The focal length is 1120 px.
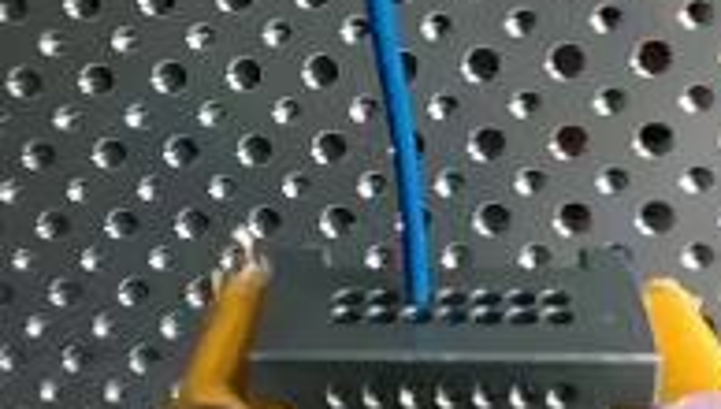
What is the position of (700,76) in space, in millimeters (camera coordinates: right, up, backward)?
(79, 30, -254)

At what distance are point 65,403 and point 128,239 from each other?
0.058m

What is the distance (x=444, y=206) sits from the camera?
0.281 metres

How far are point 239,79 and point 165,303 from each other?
68 millimetres

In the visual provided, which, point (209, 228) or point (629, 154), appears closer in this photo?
point (629, 154)

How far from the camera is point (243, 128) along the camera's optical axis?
28.7 cm

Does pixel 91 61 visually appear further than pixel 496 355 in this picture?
Yes

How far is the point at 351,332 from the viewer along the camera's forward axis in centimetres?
11.5

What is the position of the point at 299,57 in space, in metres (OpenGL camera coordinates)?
(-0.015, 0.036, -0.276)

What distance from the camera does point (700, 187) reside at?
266mm

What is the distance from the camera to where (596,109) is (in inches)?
10.37

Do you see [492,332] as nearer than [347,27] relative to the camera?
Yes

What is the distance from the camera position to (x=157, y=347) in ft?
1.040

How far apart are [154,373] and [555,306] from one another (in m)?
0.221

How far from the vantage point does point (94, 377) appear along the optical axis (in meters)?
0.326

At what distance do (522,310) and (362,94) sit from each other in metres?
0.164

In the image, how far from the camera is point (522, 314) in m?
0.117

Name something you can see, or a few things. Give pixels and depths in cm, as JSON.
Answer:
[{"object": "connector", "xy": [455, 321], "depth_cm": 11.8}]
